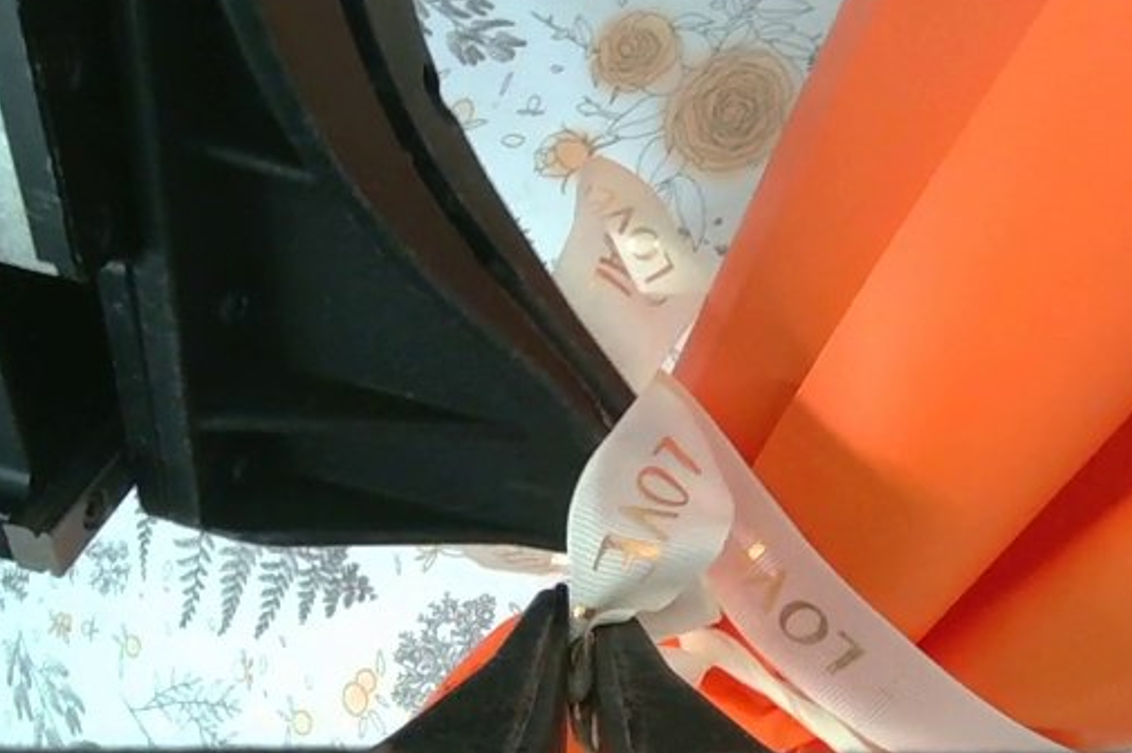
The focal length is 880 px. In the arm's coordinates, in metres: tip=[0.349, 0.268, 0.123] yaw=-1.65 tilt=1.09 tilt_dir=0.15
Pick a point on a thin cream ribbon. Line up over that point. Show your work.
Thin cream ribbon: at (678, 538)
Where the gripper would land: (579, 613)
Gap right in the picture ~ 0.021 m
Gap up in the picture ~ 0.011 m
Picture right, in the arm's axes = (cos(yaw), sin(yaw)) = (cos(-1.65), sin(-1.65)) = (-0.079, -0.997)
Picture up, in the arm's axes = (-sin(yaw), cos(yaw)) = (0.997, -0.079)
Move = gap right * picture right + gap up * picture up = 0.021 * (-0.079, -0.997) + 0.011 * (0.997, -0.079) = (0.009, -0.022) m
Target = tip + move = (0.349, 0.268) + (0.009, -0.022) = (0.358, 0.246) m
Length of the move = sqrt(0.009**2 + (-0.022)**2) = 0.024 m
Lined up before moving (within 0.02 m)? 0.024 >= 0.02, so no
